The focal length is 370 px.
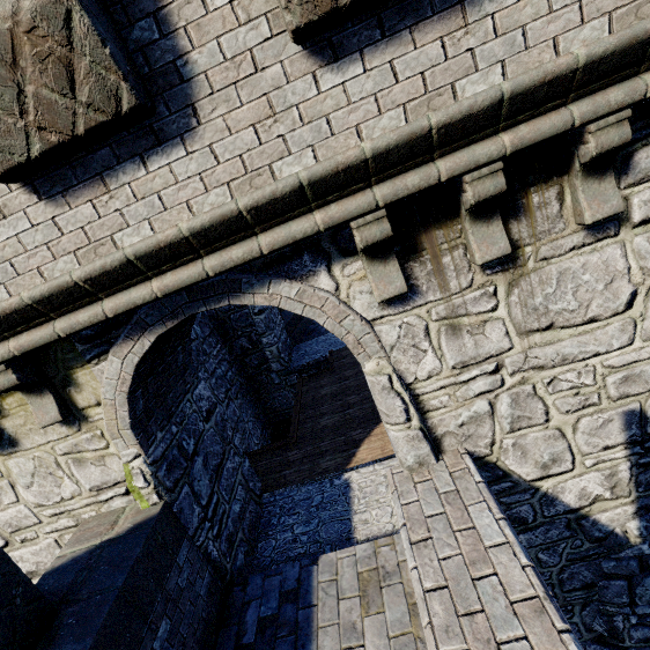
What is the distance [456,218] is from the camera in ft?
11.7

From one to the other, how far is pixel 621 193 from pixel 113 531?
252 inches

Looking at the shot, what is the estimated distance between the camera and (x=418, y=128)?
2.85 metres

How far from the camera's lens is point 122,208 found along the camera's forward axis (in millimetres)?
3065

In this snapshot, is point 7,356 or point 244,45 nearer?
point 244,45

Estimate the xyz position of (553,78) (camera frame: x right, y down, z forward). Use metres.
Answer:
(1.66, -1.79, 2.78)

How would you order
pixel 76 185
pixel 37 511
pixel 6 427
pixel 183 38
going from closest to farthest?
1. pixel 183 38
2. pixel 76 185
3. pixel 6 427
4. pixel 37 511

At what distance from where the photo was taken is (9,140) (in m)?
2.60

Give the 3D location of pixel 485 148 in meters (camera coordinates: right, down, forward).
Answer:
(1.27, -1.40, 3.03)

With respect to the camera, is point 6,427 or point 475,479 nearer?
point 475,479

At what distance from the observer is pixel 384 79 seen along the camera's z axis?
9.20 ft

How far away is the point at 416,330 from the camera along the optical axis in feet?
12.9

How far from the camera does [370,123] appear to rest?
289cm

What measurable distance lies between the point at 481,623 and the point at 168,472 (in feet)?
12.2

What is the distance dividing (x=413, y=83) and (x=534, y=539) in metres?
5.45

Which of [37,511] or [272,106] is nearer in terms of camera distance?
[272,106]

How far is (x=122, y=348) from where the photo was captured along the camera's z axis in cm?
388

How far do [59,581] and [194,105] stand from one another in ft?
15.9

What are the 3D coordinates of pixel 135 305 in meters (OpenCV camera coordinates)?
(-1.76, -0.17, 3.41)

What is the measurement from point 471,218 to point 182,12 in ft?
9.11

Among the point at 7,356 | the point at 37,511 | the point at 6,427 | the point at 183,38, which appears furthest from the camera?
the point at 37,511

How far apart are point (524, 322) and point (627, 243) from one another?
116 cm

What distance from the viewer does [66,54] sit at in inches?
93.5
